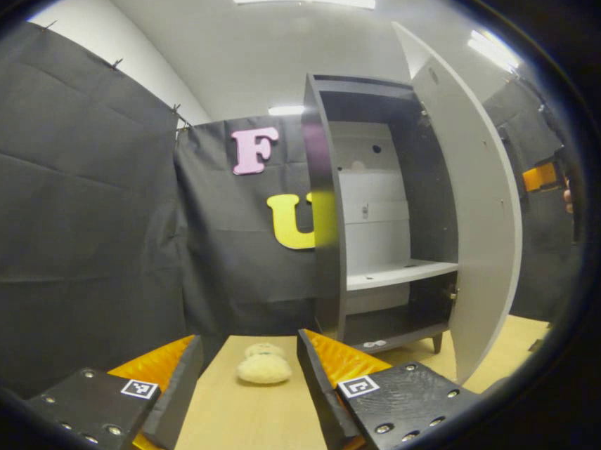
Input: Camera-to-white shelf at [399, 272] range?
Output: around 60 centimeters
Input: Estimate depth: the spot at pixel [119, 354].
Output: around 52 centimeters
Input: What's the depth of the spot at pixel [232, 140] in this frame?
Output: around 131 centimeters
